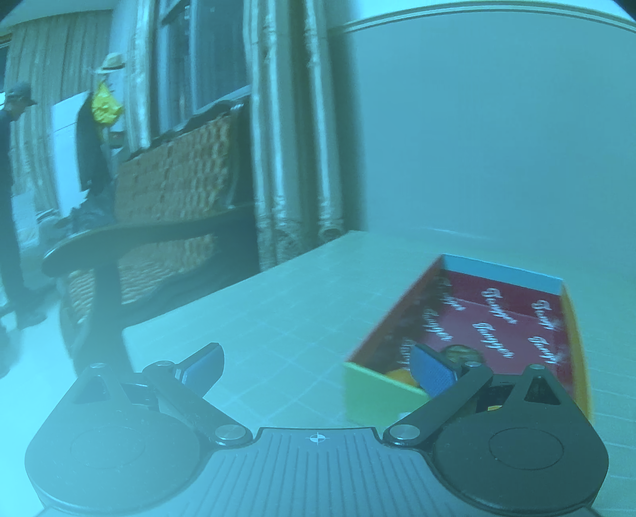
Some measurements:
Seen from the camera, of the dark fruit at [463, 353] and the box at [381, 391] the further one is the dark fruit.
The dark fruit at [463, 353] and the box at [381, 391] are 97 millimetres apart.
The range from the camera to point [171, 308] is 702 millimetres.
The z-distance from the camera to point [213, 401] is 223 millimetres.
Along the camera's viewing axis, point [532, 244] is 494 millimetres out.
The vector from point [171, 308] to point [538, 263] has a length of 849 millimetres.
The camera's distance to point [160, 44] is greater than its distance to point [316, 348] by 1073 millimetres.
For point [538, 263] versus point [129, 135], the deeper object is point [129, 135].
